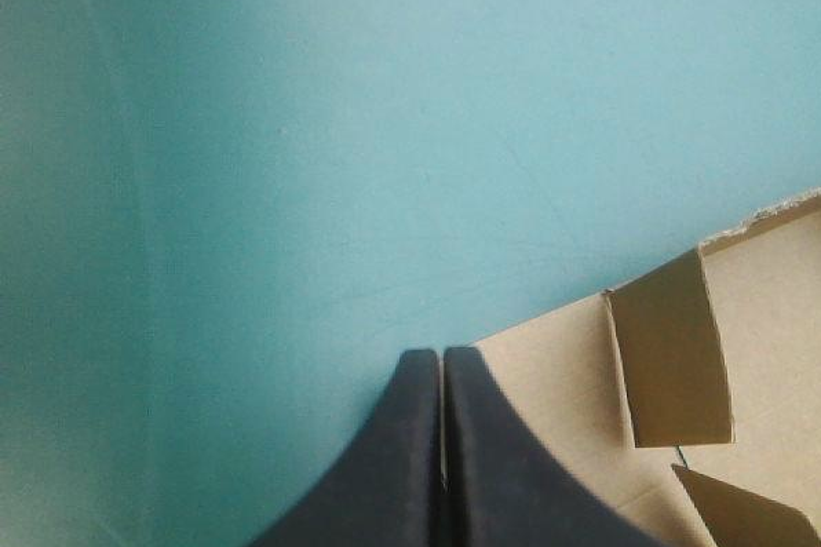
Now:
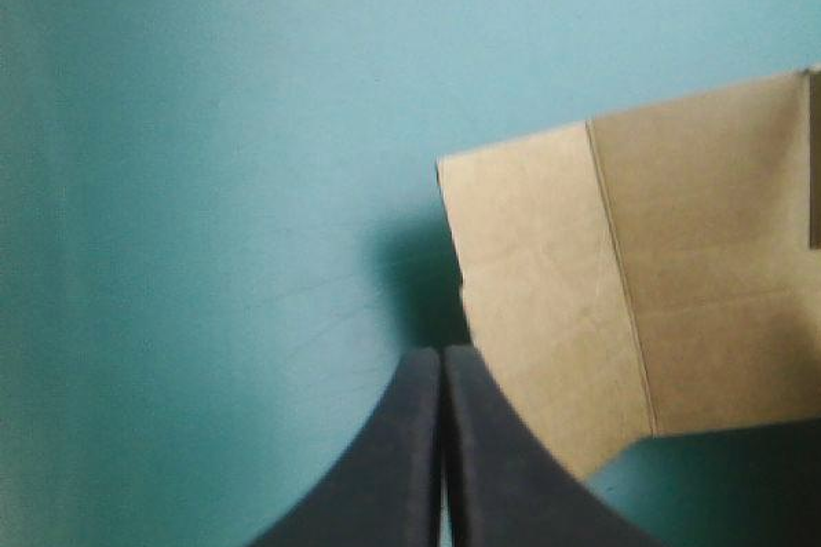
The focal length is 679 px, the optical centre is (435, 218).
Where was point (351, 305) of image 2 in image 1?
[399, 313]
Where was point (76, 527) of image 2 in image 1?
[152, 502]
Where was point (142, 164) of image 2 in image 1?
[217, 185]
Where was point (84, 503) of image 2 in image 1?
[160, 481]
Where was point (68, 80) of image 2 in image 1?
[157, 113]
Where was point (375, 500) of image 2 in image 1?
on the gripper
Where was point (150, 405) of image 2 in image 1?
[219, 397]
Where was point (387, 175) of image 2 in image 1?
[433, 196]
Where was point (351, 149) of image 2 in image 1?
[401, 172]
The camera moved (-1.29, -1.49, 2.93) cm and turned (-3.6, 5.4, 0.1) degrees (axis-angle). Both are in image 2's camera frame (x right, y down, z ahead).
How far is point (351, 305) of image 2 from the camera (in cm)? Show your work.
In image 1: (399, 313)
Lens distortion: small
Without the rotation = (399, 313) rotated by (3.6, -5.4, -0.1) degrees = (335, 271)
Parallax in y = 271 - 305 = -34 px
Pixels from centre = 271 - 218 = 53 px
Depth = (focal length * move down - pixels from centre * move ahead) / parallax = (679 * (-1.49) - 53 * 2.93) / (-34) = (-1011.71 - 155.29) / (-34) = -1167 / (-34) = 34.3 cm
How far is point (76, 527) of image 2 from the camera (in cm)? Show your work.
In image 1: (152, 502)
Lens distortion: small
Without the rotation = (152, 502) rotated by (3.6, -5.4, -0.1) degrees = (82, 465)
Parallax in y = 465 - 527 = -62 px
Pixels from centre = 465 - 218 = 247 px
Depth = (focal length * move down - pixels from centre * move ahead) / parallax = (679 * (-1.49) - 247 * 2.93) / (-62) = (-1011.71 - 723.71) / (-62) = -1735.42 / (-62) = 28.0 cm
